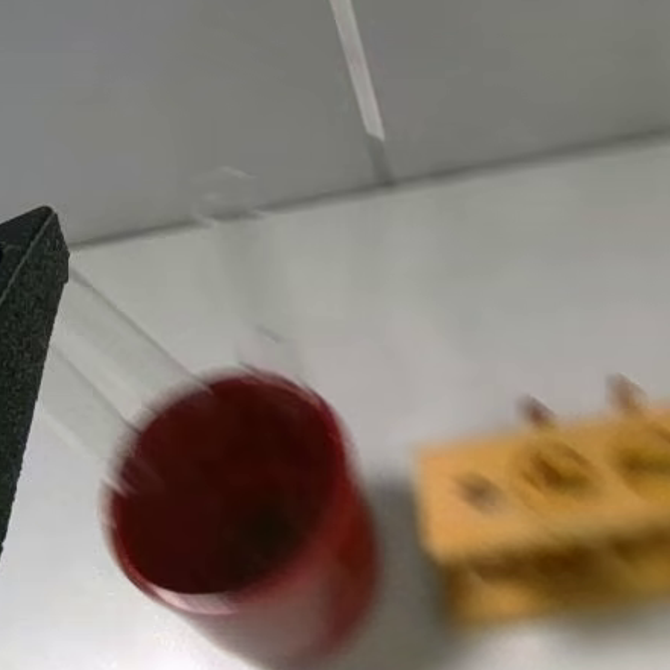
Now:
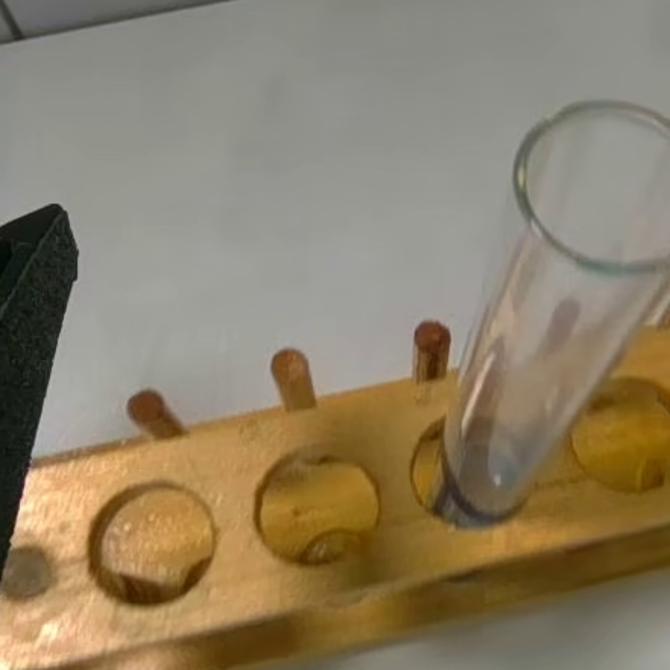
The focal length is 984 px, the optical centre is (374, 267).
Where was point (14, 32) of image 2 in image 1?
[384, 180]
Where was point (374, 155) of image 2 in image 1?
[652, 272]
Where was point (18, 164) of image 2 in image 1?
[397, 272]
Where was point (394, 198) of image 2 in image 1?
[668, 302]
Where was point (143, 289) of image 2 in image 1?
[489, 359]
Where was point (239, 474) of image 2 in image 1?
[604, 444]
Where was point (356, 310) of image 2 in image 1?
[642, 378]
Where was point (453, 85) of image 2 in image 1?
out of view
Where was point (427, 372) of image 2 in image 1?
out of view
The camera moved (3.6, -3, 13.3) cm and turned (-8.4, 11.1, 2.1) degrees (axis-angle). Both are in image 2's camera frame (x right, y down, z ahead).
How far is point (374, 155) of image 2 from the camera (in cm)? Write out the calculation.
Match in image 1: (652, 272)
Lens distortion: small
With the camera's turn undone = (652, 272) rotated by (8.4, -11.1, -2.1) degrees = (453, 122)
Parallax in x = 453 - 374 = 79 px
Pixels from centre = 453 - 374 = 79 px
Depth = (focal length * move right - pixels from centre * move ahead) / parallax = (984 * 3.6 - 79 * 13.3) / 79 = (3542.4 - 1050.7) / 79 = 2491.7 / 79 = 31.5 cm
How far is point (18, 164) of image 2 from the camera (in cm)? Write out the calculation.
Match in image 1: (397, 272)
Lens distortion: small
With the camera's turn undone = (397, 272) rotated by (8.4, -11.1, -2.1) degrees = (201, 128)
Parallax in x = 201 - 18 = 183 px
Pixels from centre = 201 - 374 = -173 px
Depth = (focal length * move right - pixels from centre * move ahead) / parallax = (984 * 3.6 - (-173) * 13.3) / 183 = (3542.4 - (-2300.9)) / 183 = 5843.3 / 183 = 31.9 cm
